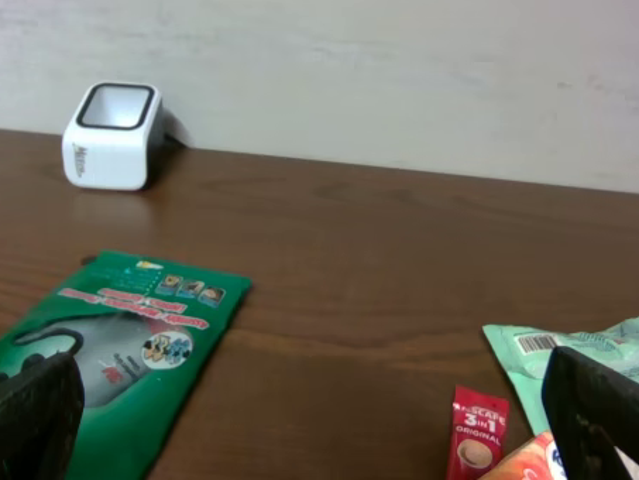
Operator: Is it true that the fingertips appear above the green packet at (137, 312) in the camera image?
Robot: no
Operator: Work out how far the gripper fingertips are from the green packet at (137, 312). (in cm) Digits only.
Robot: 25.8
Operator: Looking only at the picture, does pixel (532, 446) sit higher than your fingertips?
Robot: no
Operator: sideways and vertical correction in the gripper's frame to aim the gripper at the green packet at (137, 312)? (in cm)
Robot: left 11.9, down 12.0
